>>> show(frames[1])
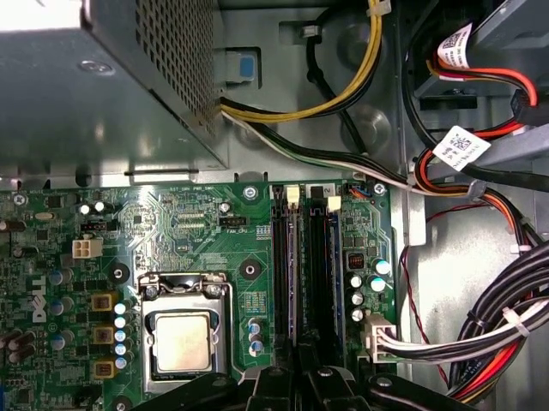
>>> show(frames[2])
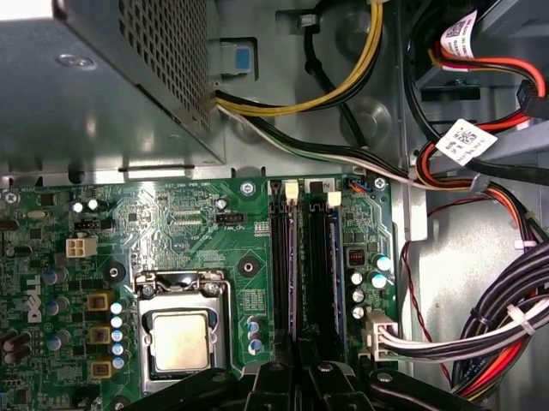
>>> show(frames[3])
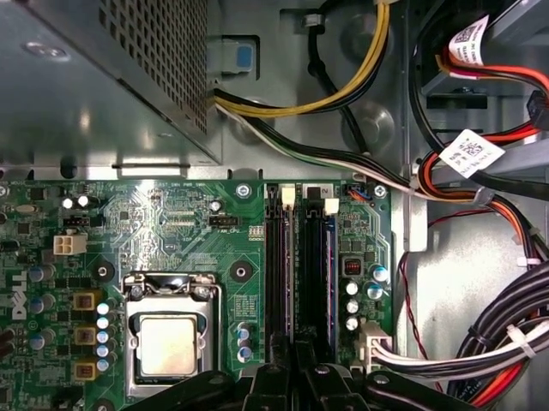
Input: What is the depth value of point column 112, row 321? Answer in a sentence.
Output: The depth is 18.0 cm.
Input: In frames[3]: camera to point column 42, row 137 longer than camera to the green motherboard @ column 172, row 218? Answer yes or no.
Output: no
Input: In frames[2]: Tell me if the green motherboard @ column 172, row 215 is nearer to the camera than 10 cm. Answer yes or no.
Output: no
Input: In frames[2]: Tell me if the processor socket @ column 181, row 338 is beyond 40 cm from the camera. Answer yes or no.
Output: no
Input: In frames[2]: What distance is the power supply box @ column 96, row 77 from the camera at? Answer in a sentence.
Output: That's 6.8 cm.
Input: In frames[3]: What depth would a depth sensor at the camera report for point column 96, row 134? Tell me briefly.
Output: Approximately 11.4 cm.
